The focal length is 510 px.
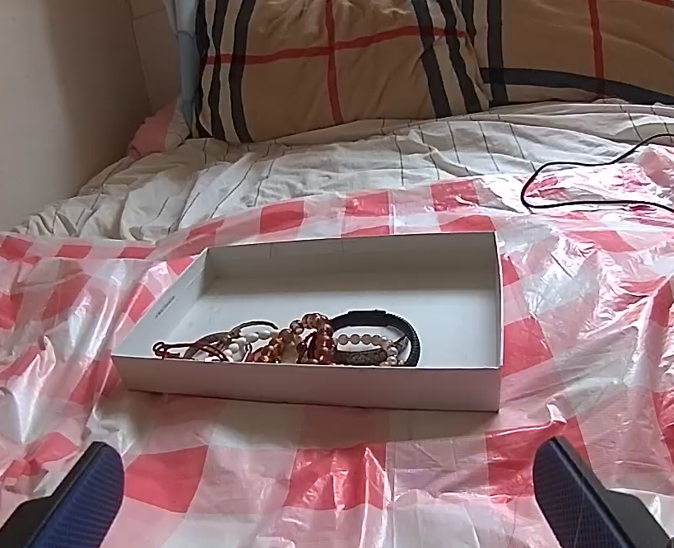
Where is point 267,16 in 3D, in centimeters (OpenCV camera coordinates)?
(-14.8, -56.7, 100.4)

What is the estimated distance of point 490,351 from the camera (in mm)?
345

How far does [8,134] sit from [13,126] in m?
0.02

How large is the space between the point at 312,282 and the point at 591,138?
0.57 meters

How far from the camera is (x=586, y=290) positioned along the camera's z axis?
0.35 metres

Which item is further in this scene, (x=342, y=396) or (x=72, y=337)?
(x=72, y=337)

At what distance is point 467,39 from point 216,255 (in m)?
0.77

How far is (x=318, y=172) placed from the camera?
85.7 centimetres

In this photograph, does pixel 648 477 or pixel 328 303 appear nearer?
pixel 648 477

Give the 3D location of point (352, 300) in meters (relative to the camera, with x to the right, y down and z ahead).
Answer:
(0.013, 0.023, 0.435)

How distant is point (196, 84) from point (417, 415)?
1017 mm

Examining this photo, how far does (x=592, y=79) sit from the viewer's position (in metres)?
0.88

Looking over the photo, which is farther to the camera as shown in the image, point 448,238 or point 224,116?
point 224,116

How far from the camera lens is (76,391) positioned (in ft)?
1.26

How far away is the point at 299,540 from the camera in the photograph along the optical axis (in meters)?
0.23

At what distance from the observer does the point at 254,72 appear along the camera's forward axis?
1.02 metres

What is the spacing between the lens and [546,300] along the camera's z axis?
0.37 m

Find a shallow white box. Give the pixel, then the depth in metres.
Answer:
(479,323), 0.375 metres
